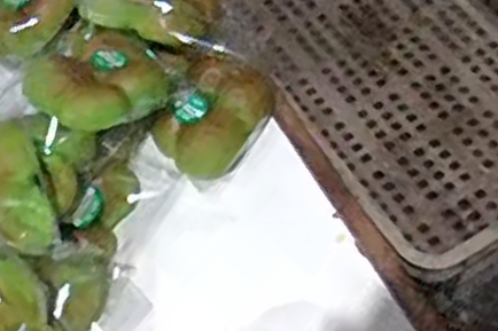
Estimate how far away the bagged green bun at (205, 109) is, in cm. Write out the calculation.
Edges: (247, 63), (180, 172)
Real span ~ 12.3 cm
Apparent span = sqrt((247 - 180)**2 + (172 - 63)**2) = 128 px
Focal length ~ 820 px
Depth = focal length * real span / apparent span = 820 * 12.3 / 128 = 78.8 cm
